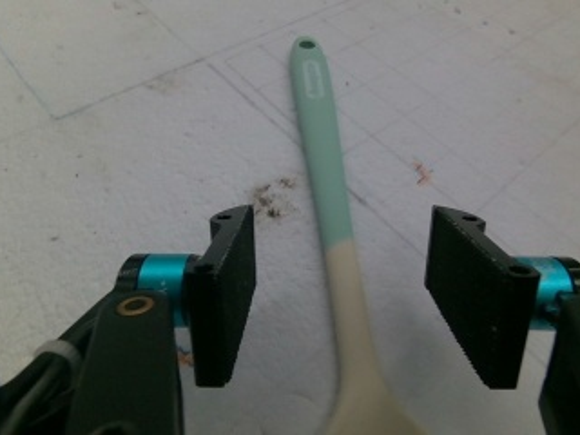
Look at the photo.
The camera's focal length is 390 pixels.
Of the surface at (86, 115) and the slim spatula @ (328, 205), which one is farther from the camera? -> the surface at (86, 115)
What's the depth to the surface at (180, 20)? -> ~189 mm
Estimate the true distance between the slim spatula @ (328, 205) and the surface at (162, 178). -> ~58 mm
Tell me which of the surface at (290, 405) and the surface at (390, 115) is more distant from the lens. -> the surface at (390, 115)
Give me the depth of the surface at (298, 341). -> ~108 mm
Tell me the distance between the camera and the surface at (559, 149). -> ~155 mm
How long would a straight line from the surface at (290, 405) to the surface at (559, 149) be? -> ~144 mm
